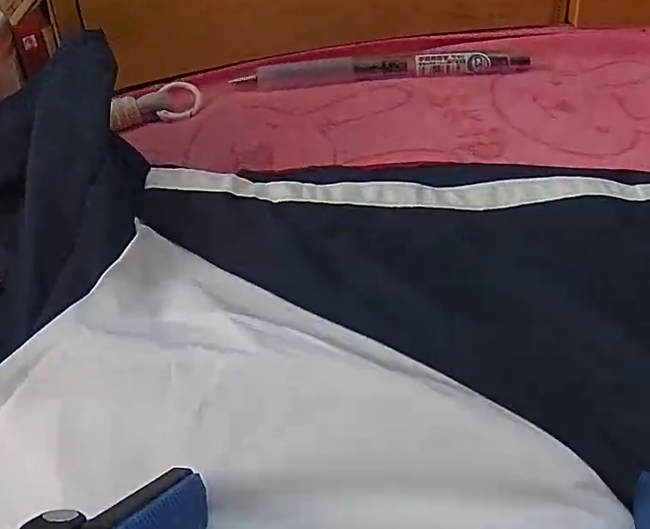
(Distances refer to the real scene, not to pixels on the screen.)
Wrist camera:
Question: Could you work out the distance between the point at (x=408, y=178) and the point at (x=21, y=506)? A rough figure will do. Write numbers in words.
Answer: One hundred fifty-one millimetres

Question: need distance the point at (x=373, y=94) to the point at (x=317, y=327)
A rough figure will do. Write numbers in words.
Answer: One hundred fifty millimetres

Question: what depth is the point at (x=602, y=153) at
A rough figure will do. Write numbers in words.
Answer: Two hundred forty-five millimetres

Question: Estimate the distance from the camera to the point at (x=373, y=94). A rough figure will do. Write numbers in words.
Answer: Two hundred eighty-eight millimetres

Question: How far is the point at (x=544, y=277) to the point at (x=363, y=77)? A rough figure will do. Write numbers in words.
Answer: One hundred fifty-seven millimetres

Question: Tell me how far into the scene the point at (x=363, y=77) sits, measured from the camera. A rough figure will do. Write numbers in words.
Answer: Two hundred ninety-eight millimetres

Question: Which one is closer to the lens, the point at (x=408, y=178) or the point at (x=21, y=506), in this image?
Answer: The point at (x=21, y=506)

